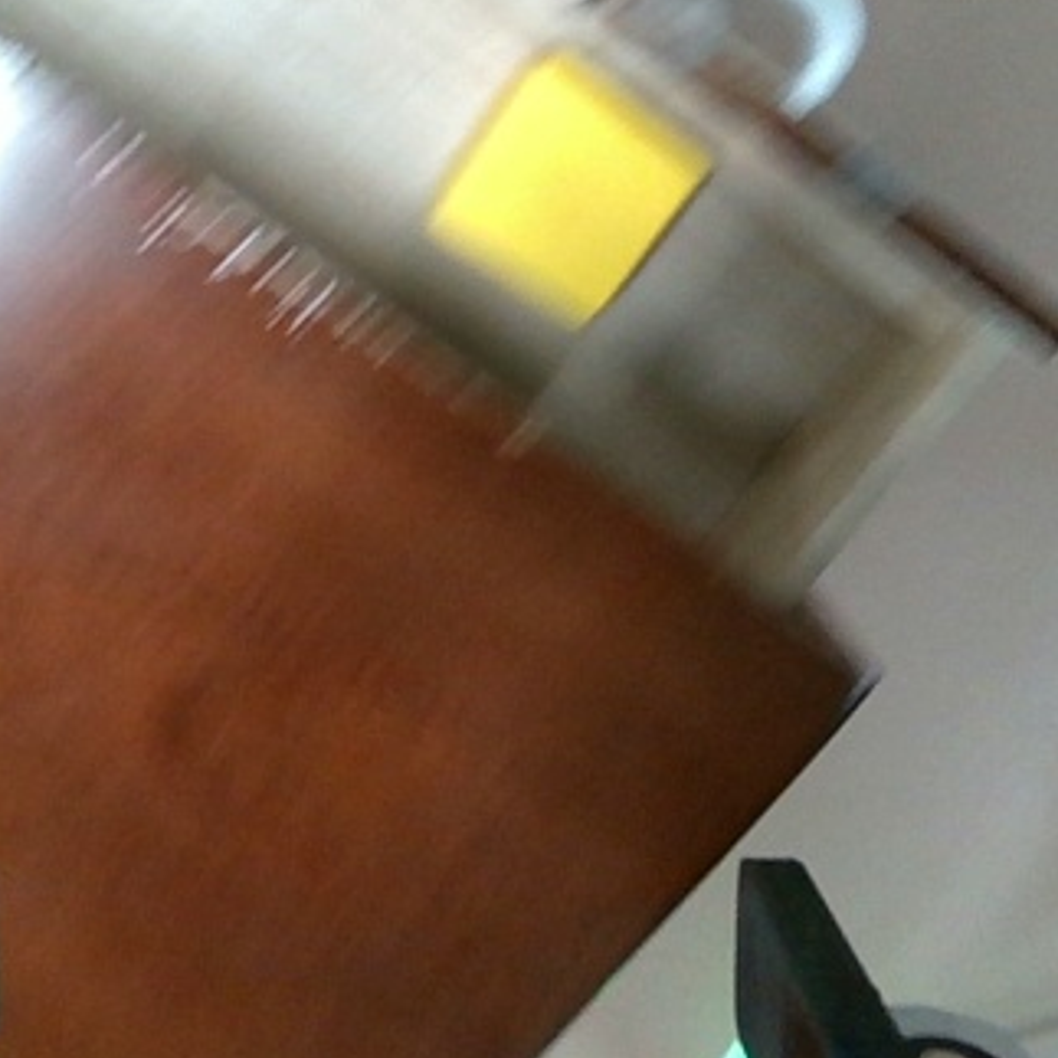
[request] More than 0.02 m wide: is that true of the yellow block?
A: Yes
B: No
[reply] A
